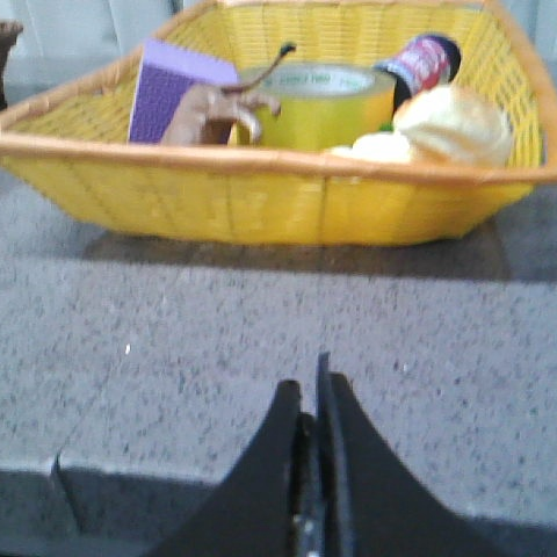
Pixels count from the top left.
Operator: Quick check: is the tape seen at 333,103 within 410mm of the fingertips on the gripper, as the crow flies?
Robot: Yes
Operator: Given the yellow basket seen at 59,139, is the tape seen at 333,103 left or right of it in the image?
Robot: Right
